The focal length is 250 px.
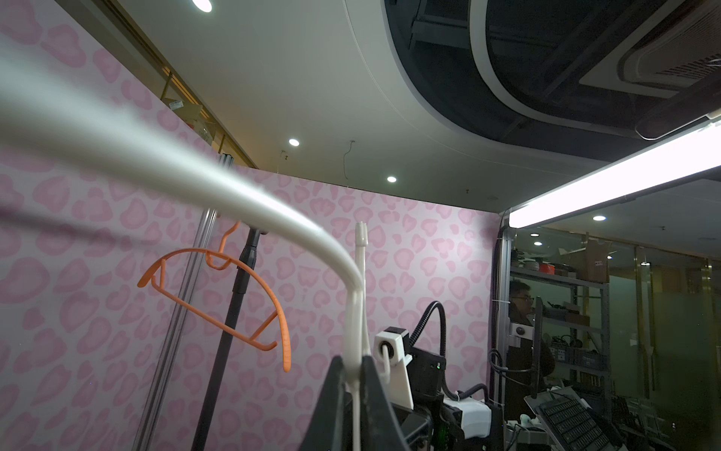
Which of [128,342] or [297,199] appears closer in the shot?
[128,342]

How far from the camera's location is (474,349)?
0.790m

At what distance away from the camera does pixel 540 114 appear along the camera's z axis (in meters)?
1.746

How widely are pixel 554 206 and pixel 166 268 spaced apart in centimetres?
105.9

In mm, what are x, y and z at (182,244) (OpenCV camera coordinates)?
(-531, 56, 788)

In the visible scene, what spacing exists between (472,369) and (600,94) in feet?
6.897

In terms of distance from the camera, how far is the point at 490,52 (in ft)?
4.781

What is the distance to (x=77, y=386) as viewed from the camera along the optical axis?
54.2 cm

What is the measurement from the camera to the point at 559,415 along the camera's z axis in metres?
0.670

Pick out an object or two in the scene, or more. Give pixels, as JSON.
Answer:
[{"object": "bare white hanger", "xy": [273, 218]}, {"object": "empty orange hanger", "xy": [234, 305]}]

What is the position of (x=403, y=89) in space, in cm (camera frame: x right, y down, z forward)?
(37.8, -92.5, 184.2)

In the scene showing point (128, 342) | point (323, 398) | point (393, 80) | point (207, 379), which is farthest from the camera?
point (393, 80)

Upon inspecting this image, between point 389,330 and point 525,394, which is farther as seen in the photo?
point 525,394

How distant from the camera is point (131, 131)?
1.37 inches

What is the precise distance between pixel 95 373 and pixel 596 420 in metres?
1.352

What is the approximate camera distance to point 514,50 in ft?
5.400

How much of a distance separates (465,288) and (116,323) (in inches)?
38.10

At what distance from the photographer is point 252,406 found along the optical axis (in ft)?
2.558
